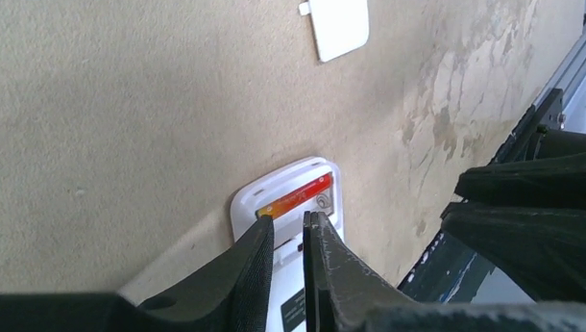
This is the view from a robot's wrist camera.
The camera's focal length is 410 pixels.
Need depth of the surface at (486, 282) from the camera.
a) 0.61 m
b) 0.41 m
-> b)
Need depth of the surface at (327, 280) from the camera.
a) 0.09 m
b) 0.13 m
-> a)
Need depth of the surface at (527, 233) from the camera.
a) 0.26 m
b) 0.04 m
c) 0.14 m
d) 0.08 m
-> c)
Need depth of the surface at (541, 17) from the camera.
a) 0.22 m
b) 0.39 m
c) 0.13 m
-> b)
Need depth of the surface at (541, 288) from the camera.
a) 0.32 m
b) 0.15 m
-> b)
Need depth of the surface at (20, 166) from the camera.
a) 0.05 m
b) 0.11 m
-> b)
